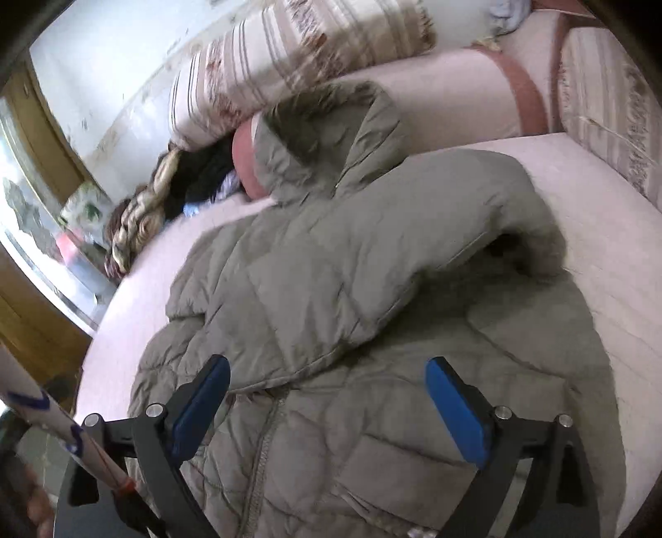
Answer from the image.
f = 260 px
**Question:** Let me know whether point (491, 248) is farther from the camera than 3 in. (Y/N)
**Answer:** Y.

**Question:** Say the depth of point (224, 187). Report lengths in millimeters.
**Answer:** Depth: 645 mm.

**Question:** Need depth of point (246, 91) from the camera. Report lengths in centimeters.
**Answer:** Maybe 47.6 cm.

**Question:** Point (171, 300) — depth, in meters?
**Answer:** I'd estimate 0.314 m.

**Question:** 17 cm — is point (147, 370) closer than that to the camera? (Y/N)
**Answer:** N.

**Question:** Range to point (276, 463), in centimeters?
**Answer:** Estimated at 14.5 cm.

